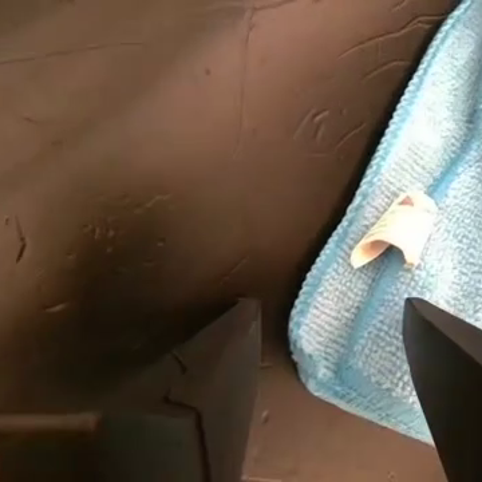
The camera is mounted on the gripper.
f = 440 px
Prompt: What is the forward (approach-axis) distance from the jaw tips to the small beige label? I need it in mm.
Response: 11

Prompt: Sideways distance, fingertips to the small beige label? I need it in mm. Count left as positive.
Response: -16

Prompt: Up or down from the gripper's aim in the wrist cam: how far to the small beige label? I need it in mm. Positive means up.
Response: 20

